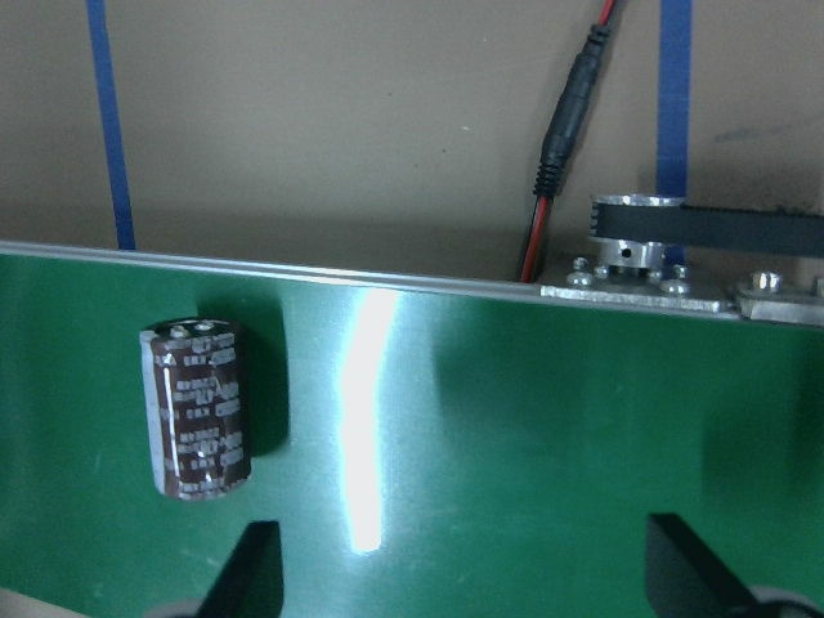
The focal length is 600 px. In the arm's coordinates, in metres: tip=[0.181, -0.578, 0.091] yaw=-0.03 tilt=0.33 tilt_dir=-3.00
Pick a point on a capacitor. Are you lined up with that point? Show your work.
Capacitor: pixel (193, 376)
Where the gripper would land: (480, 488)
Gap right in the picture ≈ -0.084 m
Gap up in the picture ≈ 0.035 m
Picture right, in the arm's axes = (cos(yaw), sin(yaw)) = (cos(-0.03), sin(-0.03)) = (1.000, -0.030)
Picture up, in the arm's axes = (-sin(yaw), cos(yaw)) = (0.030, 1.000)
Move = gap right × picture right + gap up × picture up = -0.084 × (1.000, -0.030) + 0.035 × (0.030, 1.000) = (-0.083, 0.038) m
New position = tip + move = (0.181, -0.578) + (-0.083, 0.038) = (0.098, -0.540) m
Distance to move = √((-0.083)² + 0.038²) = 0.091 m
Lined up (within 0.02 m)? 0.091 ≥ 0.02, so no
